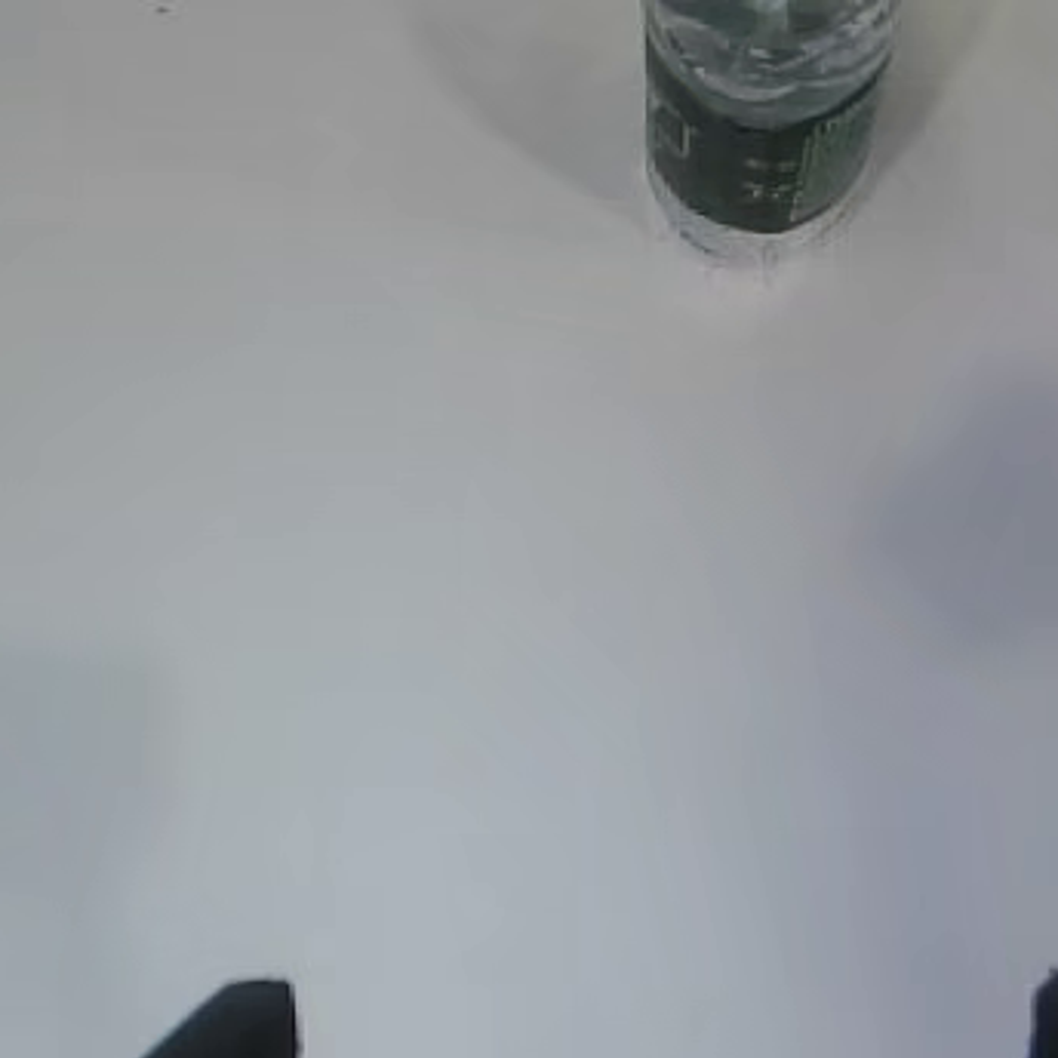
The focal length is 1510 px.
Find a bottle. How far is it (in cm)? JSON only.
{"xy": [764, 84], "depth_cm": 33.6}
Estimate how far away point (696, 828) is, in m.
0.400
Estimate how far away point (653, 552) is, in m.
0.413
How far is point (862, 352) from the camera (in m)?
0.422
